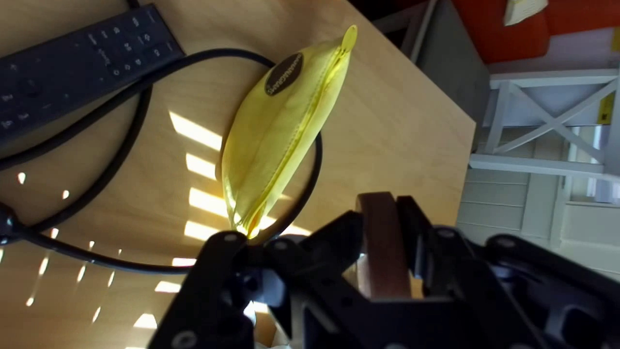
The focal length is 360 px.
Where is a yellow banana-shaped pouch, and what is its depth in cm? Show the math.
Pixel: (281, 131)
Endpoints: (226, 211), (324, 41)
Size in the image = √((324 − 226)² + (211 − 41)²) = 196 px
Actual size ≈ 18.5 cm
Depth = focal length × actual size ÷ size in the image = 360 × 18.5 ÷ 196 = 34.0 cm
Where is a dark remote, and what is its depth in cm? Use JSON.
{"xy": [86, 68], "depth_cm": 24.8}
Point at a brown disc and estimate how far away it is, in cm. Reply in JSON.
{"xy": [385, 252], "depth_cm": 14.6}
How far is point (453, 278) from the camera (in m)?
0.098
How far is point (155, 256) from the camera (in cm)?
30.3
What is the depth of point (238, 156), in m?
0.323
